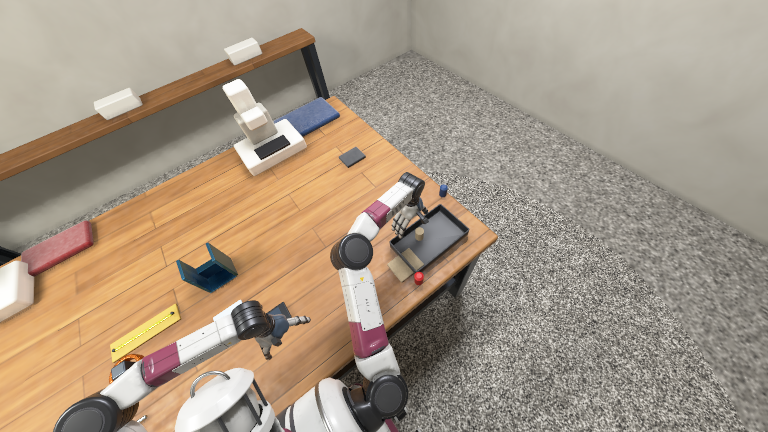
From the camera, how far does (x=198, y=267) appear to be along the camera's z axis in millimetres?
1142

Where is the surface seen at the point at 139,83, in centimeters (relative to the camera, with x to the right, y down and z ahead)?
(-196.7, -106.6, 218.4)

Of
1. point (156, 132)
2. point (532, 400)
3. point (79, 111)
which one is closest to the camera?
point (532, 400)

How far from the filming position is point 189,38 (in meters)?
2.19

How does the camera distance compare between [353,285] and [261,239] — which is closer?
[353,285]

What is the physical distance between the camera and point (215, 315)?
109.7cm

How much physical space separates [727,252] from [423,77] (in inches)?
117.16

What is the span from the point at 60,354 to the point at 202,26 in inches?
93.04

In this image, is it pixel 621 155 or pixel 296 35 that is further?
pixel 296 35

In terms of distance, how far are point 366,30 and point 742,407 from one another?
158.59 inches

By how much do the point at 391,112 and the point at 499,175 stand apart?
1.33m

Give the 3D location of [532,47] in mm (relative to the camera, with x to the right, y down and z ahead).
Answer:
(1272, -1443, 2325)

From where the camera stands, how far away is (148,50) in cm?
209.1

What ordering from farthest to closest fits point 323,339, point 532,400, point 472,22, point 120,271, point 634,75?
point 472,22
point 634,75
point 532,400
point 120,271
point 323,339

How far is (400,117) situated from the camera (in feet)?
9.40

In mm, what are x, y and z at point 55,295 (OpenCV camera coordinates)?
(-1468, 355, 1213)

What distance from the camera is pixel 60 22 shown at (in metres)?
1.76

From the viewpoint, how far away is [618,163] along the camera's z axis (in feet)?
7.49

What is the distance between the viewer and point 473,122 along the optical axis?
2.72m

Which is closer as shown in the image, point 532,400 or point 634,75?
point 532,400

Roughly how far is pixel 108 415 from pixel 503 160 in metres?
2.63

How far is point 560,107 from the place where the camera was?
95.08 inches

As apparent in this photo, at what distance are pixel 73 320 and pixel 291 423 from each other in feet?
4.08
